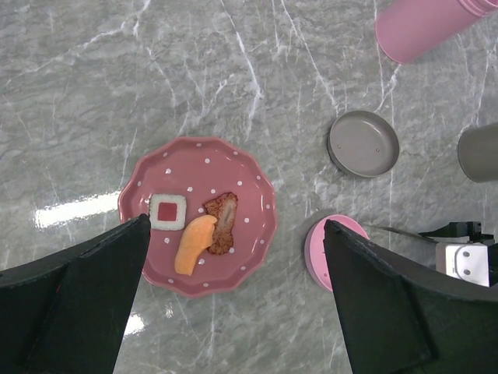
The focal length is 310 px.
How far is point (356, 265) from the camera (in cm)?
10.5
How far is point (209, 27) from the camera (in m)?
0.428
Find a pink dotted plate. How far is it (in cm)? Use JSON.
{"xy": [198, 169], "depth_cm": 39.2}
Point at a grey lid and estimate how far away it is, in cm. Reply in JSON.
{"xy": [363, 143], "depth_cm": 48.4}
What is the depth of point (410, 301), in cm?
7.0
